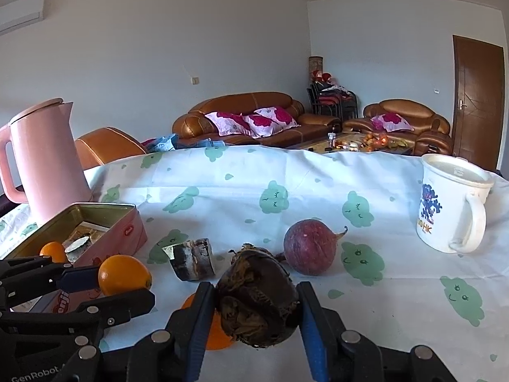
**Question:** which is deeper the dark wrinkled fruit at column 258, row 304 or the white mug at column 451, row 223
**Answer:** white mug

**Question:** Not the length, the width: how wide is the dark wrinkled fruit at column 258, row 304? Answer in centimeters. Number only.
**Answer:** 4.0

